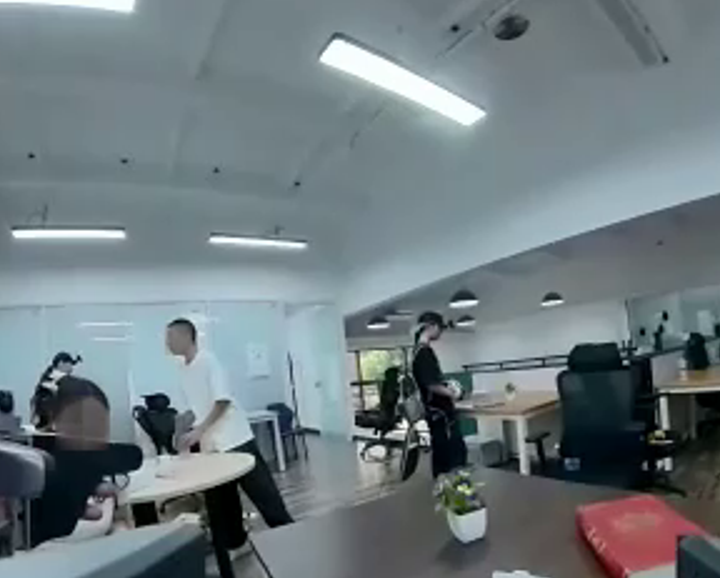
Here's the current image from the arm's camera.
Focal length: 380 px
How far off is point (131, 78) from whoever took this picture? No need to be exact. 10 ft
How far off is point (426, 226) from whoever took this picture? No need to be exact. 16 ft
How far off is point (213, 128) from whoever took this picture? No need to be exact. 13 ft
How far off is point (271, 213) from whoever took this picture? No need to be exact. 20 ft
